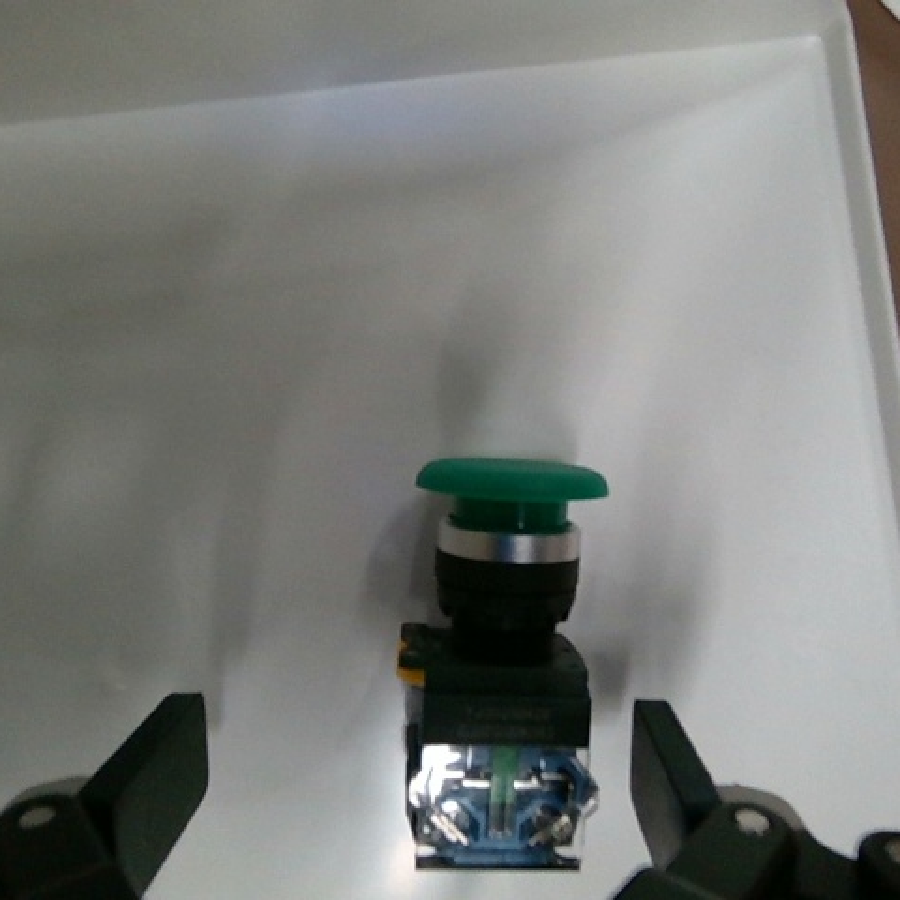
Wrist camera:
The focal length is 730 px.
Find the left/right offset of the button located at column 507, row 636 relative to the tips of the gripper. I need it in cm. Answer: That's 1.7 cm right.
